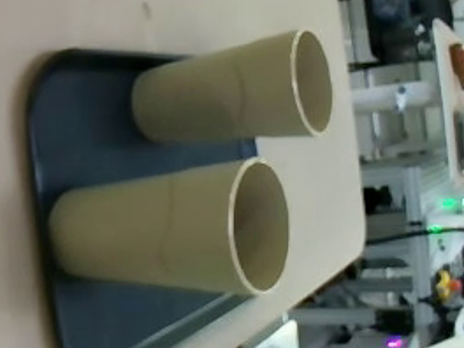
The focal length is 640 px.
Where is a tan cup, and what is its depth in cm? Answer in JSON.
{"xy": [206, 229], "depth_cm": 36.5}
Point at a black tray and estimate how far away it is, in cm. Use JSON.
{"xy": [116, 327], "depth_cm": 50.6}
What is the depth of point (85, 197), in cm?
43.9
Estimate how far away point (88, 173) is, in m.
0.495
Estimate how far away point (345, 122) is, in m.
1.043
